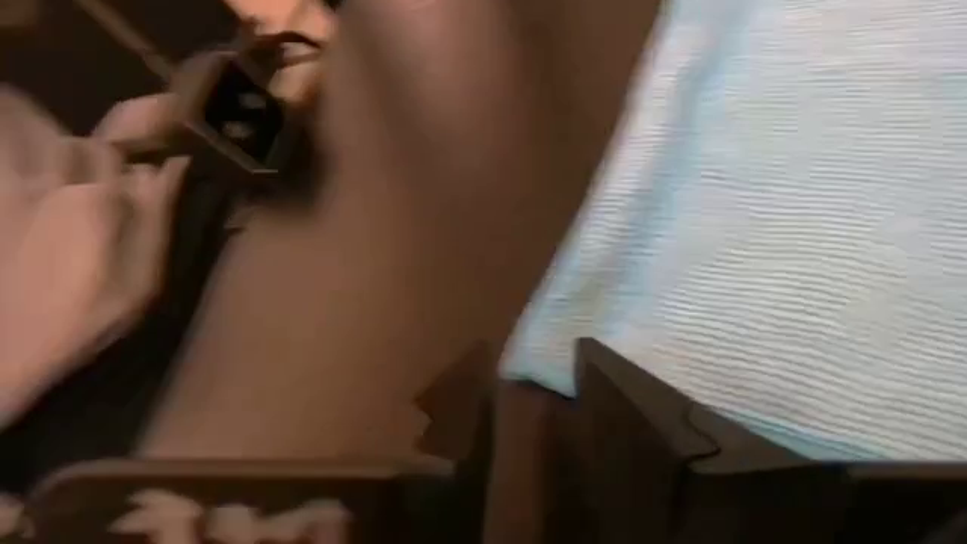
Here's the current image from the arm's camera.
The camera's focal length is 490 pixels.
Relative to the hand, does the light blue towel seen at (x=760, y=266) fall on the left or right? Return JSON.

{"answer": "right"}

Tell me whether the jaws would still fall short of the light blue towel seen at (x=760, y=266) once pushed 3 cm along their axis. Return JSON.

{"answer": false}

